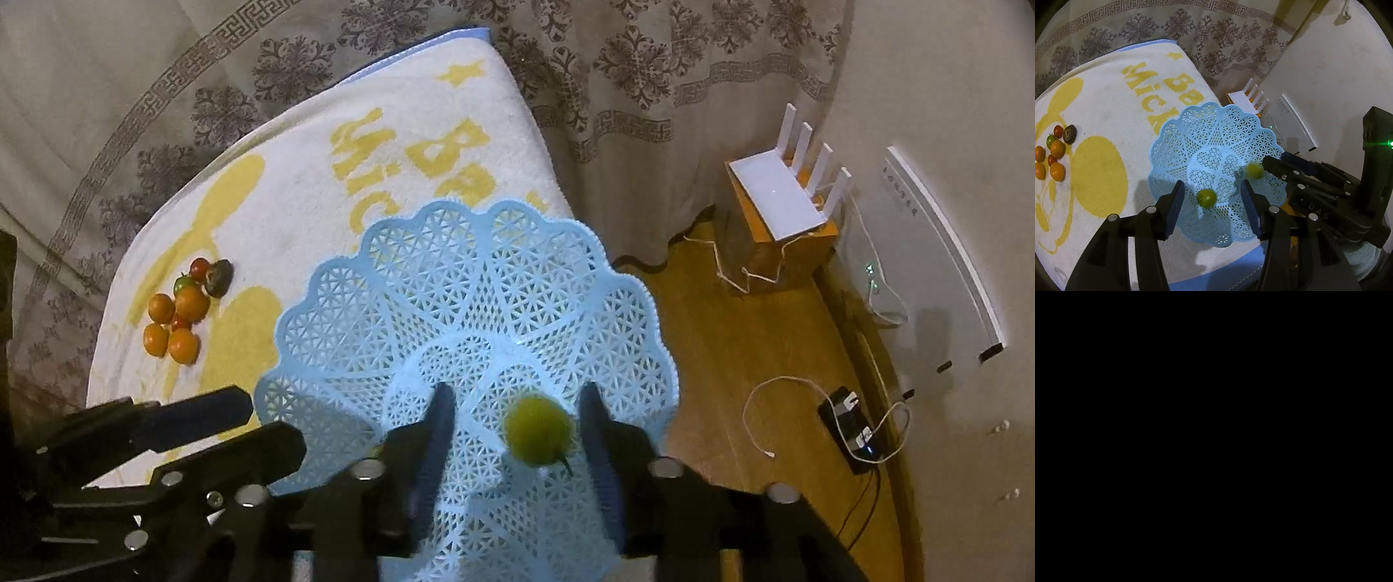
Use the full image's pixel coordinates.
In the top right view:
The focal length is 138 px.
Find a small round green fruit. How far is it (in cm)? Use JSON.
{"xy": [1206, 199], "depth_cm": 18.5}
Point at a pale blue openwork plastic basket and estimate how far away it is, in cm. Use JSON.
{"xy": [1214, 125], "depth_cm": 23.9}
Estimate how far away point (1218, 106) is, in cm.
22.1
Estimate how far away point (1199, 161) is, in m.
0.228
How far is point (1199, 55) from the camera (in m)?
0.441
